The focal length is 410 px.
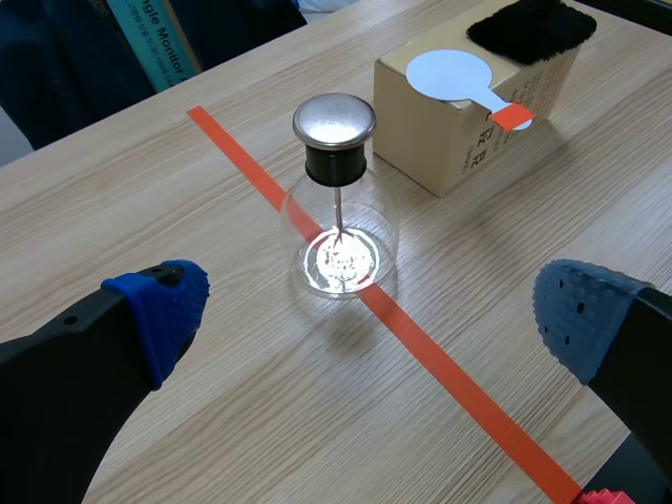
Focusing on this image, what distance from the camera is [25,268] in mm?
385

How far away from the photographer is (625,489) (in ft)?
0.859

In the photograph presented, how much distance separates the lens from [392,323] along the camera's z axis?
1.090 ft

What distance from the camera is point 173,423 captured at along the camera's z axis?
30.2cm

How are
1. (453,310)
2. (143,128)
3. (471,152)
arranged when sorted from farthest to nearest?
(143,128), (471,152), (453,310)

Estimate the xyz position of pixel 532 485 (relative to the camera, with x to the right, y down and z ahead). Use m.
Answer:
(0.126, 0.147, 0.266)

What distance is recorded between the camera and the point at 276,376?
1.035 ft

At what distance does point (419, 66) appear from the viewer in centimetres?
34.3

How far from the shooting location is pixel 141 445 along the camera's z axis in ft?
0.966

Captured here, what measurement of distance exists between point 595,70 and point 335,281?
1.408ft

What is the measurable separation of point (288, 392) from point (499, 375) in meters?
0.158

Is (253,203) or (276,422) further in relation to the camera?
(253,203)

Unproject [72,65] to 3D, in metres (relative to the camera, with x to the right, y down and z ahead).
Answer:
(-0.324, -0.238, 0.497)

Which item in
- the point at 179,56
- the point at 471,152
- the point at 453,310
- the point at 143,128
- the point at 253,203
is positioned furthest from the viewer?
the point at 179,56

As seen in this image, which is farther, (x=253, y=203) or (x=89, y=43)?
(x=89, y=43)

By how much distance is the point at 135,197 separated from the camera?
16.66 inches

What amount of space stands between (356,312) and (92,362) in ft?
0.895

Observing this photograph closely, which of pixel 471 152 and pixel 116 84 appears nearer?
pixel 471 152

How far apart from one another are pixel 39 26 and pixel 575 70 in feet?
2.107

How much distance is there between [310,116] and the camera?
0.784 ft

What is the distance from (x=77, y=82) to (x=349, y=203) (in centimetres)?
44.2

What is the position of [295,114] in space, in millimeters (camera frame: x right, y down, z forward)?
(-25, -85, 240)

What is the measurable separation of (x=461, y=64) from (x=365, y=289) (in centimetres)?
20.4
